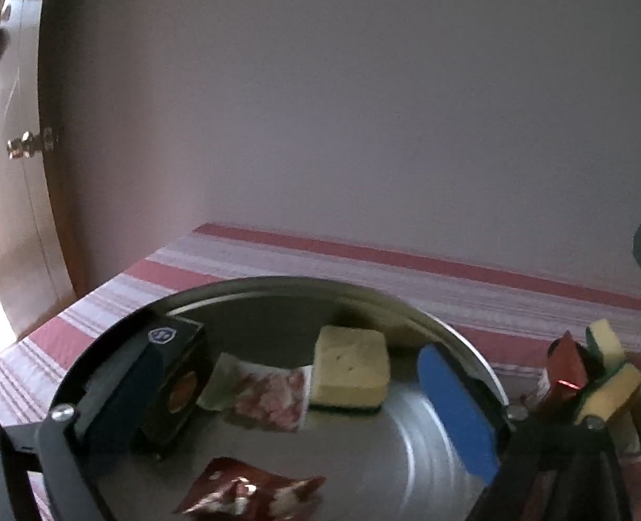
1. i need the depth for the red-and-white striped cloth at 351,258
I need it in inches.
19 in
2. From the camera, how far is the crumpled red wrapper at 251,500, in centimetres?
12 cm
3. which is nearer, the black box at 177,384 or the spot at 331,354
the black box at 177,384
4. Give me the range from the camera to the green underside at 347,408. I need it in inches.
8 in
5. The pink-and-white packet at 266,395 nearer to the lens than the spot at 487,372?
nope
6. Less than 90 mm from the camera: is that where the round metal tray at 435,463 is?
nope
